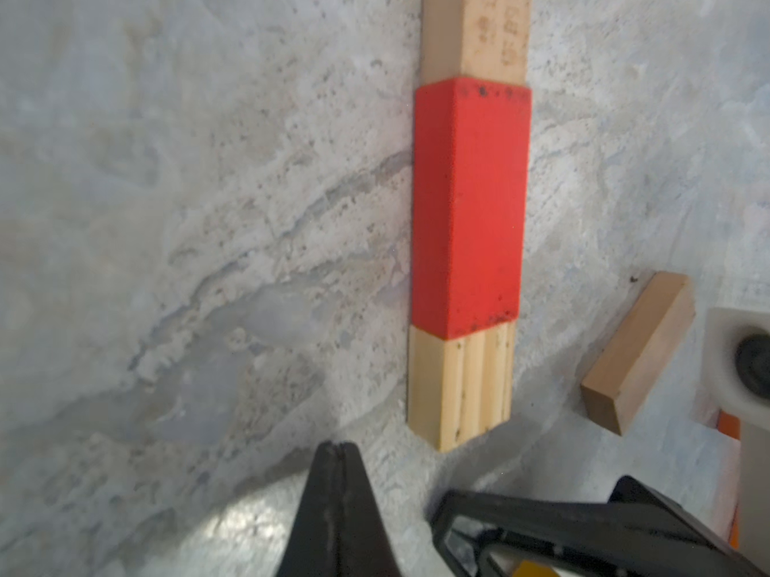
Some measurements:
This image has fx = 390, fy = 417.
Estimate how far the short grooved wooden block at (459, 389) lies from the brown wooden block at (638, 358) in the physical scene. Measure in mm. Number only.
111

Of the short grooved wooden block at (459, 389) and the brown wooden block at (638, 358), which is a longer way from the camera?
brown wooden block

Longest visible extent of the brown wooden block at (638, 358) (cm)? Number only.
7.7

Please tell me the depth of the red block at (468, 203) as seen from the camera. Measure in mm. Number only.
92

